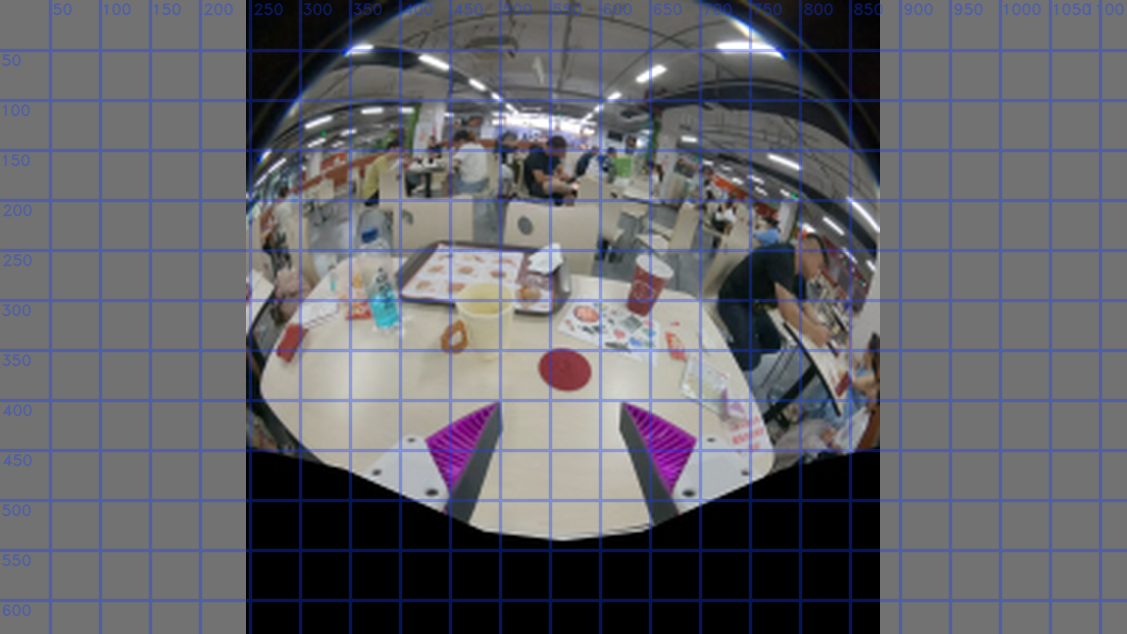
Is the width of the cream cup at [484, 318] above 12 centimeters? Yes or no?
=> No
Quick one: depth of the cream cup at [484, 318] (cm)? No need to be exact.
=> 33
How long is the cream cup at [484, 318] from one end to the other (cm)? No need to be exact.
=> 12
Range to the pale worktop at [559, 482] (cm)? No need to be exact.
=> 26
